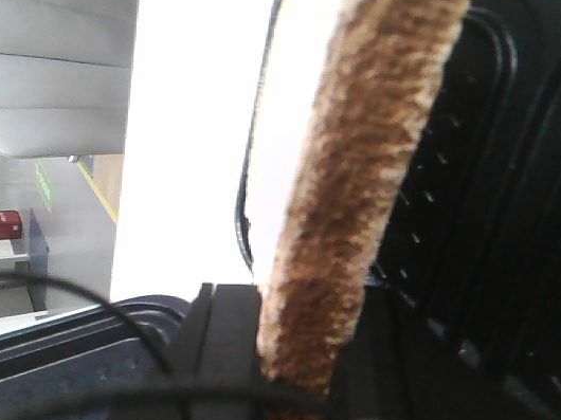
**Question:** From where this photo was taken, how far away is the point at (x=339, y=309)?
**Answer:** 85 mm

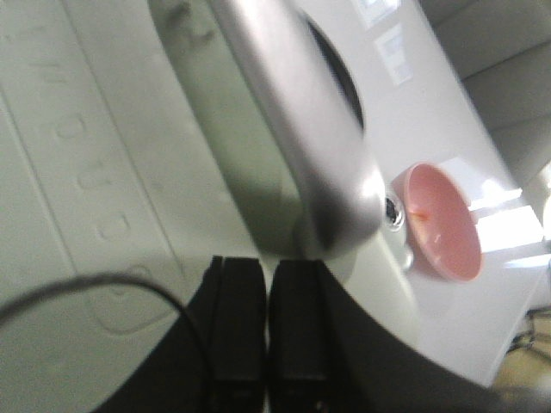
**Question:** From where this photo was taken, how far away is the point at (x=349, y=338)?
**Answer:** 78 mm

